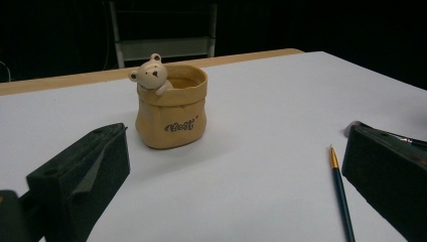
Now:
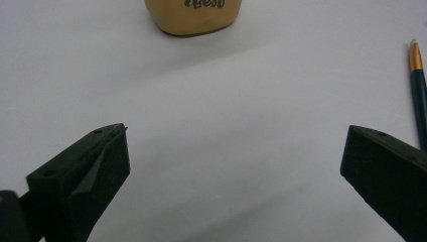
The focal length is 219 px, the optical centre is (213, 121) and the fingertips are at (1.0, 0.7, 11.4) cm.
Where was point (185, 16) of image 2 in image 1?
[165, 137]
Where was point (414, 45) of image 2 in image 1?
[331, 149]
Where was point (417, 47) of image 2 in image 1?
[333, 151]
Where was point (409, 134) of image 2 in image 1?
[337, 222]
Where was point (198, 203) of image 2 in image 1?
out of view
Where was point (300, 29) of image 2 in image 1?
[251, 140]
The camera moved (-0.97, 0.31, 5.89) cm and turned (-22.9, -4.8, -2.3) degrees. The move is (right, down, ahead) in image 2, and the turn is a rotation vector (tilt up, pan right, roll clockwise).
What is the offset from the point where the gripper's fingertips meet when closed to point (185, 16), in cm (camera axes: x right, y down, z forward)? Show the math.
In image 1: (165, 137)
Lens distortion: small
With the camera's turn undone = (165, 137) rotated by (22.9, 4.8, 2.3) degrees = (183, 45)
Shift in y = 45 − 16 = 29 px
Pixels from centre = 45 − 121 = -76 px
Depth = (focal length × move down − pixels from centre × move ahead) ÷ shift = (219 × 0.31 − (-76) × 5.89) ÷ 29 = (67.89 − (-447.64)) ÷ 29 = 515.53 ÷ 29 = 17.8 cm
Right of the camera = (x − centre x) × depth ÷ focal length = (185 − 213) × 17.8 ÷ 219 = -2.3 cm
Down from the camera = (y − centre y) × depth ÷ focal length = (16 − 121) × 17.8 ÷ 219 = -8.5 cm
From the fingertips = (right, down, depth) − fingertips = (-2.3, -8.5, 17.8) − (1.0, 0.7, 11.4) = (-3.3, -9.2, 6.4) cm
Between the fingers? no
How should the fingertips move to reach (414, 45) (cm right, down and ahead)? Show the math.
In image 1: (331, 149)
Lens distortion: small
With the camera's turn undone = (331, 149) rotated by (22.9, 4.8, 2.3) degrees = (360, 65)
Shift in x = 360 − 414 = -54 px
Pixels from centre = 360 − 213 = 147 px
Depth = (focal length × move right − pixels from centre × move ahead) ÷ shift = (219 × (-0.97) − 147 × 5.89) ÷ (-54) = (-212.43 − 865.83) ÷ (-54) = -1078.26 ÷ (-54) = 20.0 cm
Right of the camera = (x − centre x) × depth ÷ focal length = (414 − 213) × 20.0 ÷ 219 = 18.4 cm
Down from the camera = (y − centre y) × depth ÷ focal length = (45 − 121) × 20.0 ÷ 219 = -6.9 cm
From the fingertips = (right, down, depth) − fingertips = (18.4, -6.9, 20.0) − (1.0, 0.7, 11.4) = (17.4, -7.6, 8.6) cm
Between the fingers? no
